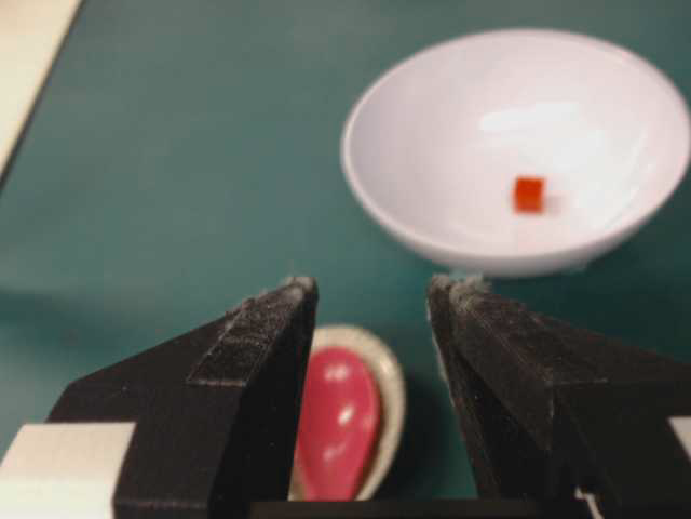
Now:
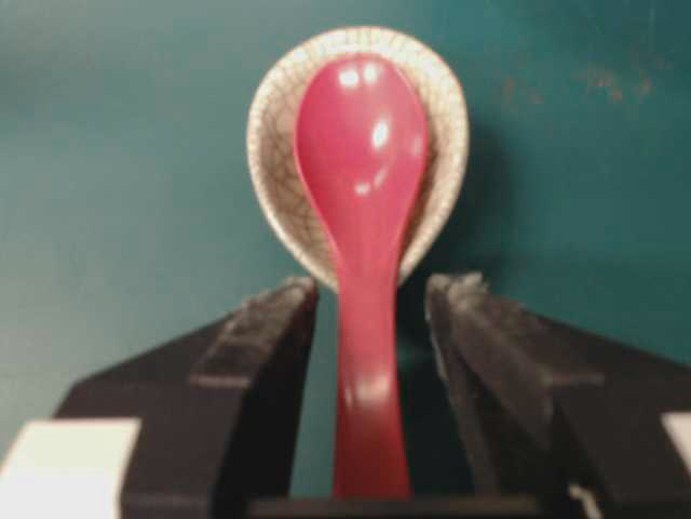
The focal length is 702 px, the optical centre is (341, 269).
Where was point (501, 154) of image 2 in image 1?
[435, 412]
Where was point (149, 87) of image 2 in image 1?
hidden
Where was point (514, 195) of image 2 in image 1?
[441, 446]
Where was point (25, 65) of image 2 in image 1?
[112, 331]
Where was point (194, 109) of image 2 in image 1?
hidden
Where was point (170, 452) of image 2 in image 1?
on the gripper
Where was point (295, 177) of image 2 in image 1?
hidden
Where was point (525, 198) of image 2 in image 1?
[449, 448]
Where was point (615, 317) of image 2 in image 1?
out of view
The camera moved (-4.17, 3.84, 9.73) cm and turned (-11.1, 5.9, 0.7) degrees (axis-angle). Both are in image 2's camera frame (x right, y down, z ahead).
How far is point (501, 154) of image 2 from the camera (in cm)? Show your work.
Same point in image 1: (435, 412)
Lens distortion: small
Without the rotation = (435, 412) rotated by (11.1, -5.9, -0.7) degrees = (362, 273)
Shift in x = 362 − 501 = -139 px
Pixels from centre = 362 − 341 = 21 px
Depth = (focal length × move right − pixels from centre × move ahead) ÷ shift = (702 × (-4.17) − 21 × 9.73) ÷ (-139) = (-2927.34 − 204.33) ÷ (-139) = -3131.67 ÷ (-139) = 22.5 cm
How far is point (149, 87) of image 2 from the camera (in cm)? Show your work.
Same point in image 1: hidden, so can't triangulate
Estimated depth ≈ 24.8 cm
